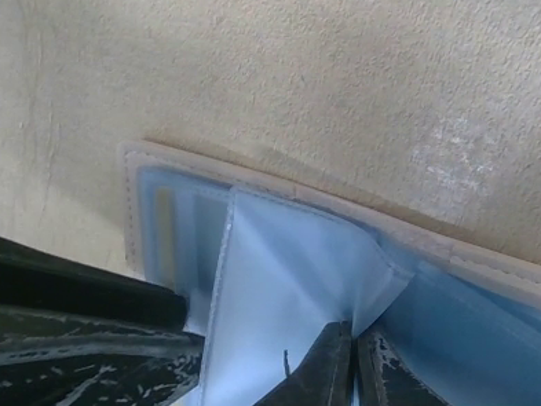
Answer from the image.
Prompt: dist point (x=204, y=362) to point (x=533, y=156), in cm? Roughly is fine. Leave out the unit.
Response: 11

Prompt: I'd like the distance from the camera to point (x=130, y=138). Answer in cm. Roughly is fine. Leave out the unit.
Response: 18

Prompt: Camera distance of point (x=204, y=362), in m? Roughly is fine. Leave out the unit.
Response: 0.17

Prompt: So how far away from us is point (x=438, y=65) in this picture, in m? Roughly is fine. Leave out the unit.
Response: 0.12

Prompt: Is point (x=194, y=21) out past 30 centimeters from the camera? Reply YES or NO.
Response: NO

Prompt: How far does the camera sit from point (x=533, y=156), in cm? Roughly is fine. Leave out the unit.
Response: 11

